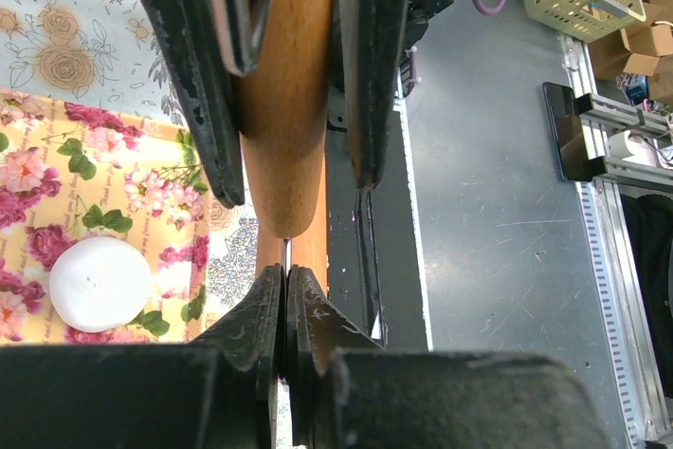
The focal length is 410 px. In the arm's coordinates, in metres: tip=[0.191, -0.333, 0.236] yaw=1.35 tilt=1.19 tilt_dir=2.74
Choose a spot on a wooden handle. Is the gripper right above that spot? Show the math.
Wooden handle: pixel (282, 92)
Going straight down, the gripper lands at: (183, 313)
Offset right in the picture ≈ -0.032 m, ignoring height (the point only appears right of the landing spot because of the viewpoint)
Offset up in the picture ≈ 0.027 m
Picture right, in the arm's axes = (cos(yaw), sin(yaw)) = (cos(1.35), sin(1.35)) = (0.219, 0.976)
Picture up, in the arm's axes = (-sin(yaw), cos(yaw)) = (-0.976, 0.219)
Move = offset right · picture right + offset up · picture up = -0.032 · (0.219, 0.976) + 0.027 · (-0.976, 0.219) = (-0.033, -0.025) m
Goal = tip + move = (0.191, -0.333) + (-0.033, -0.025) = (0.158, -0.358) m
Distance to move = √((-0.033)² + (-0.025)²) = 0.041 m
Lined up (within 0.02 m)? 0.041 ≥ 0.02, so no
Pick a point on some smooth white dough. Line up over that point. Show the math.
Smooth white dough: pixel (101, 280)
Going straight down, the gripper lands at: (183, 313)
Offset right in the picture ≈ -0.065 m
Offset up in the picture ≈ 0.018 m
Picture right, in the arm's axes = (cos(yaw), sin(yaw)) = (cos(1.35), sin(1.35)) = (0.219, 0.976)
Picture up, in the arm's axes = (-sin(yaw), cos(yaw)) = (-0.976, 0.219)
Move = offset right · picture right + offset up · picture up = -0.065 · (0.219, 0.976) + 0.018 · (-0.976, 0.219) = (-0.032, -0.059) m
Goal = tip + move = (0.191, -0.333) + (-0.032, -0.059) = (0.159, -0.392) m
Distance to move = √((-0.032)² + (-0.059)²) = 0.067 m
Lined up already (within 0.02 m)? 0.067 ≥ 0.02, so no
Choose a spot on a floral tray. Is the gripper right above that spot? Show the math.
Floral tray: pixel (28, 173)
Going straight down, the gripper lands at: (183, 313)
Offset right in the picture ≈ -0.126 m
Offset up in the picture ≈ 0.102 m
Picture right, in the arm's axes = (cos(yaw), sin(yaw)) = (cos(1.35), sin(1.35)) = (0.219, 0.976)
Picture up, in the arm's axes = (-sin(yaw), cos(yaw)) = (-0.976, 0.219)
Move = offset right · picture right + offset up · picture up = -0.126 · (0.219, 0.976) + 0.102 · (-0.976, 0.219) = (-0.127, -0.101) m
Goal = tip + move = (0.191, -0.333) + (-0.127, -0.101) = (0.064, -0.434) m
Distance to move = √((-0.127)² + (-0.101)²) = 0.162 m
Lined up (within 0.02 m)? 0.162 ≥ 0.02, so no
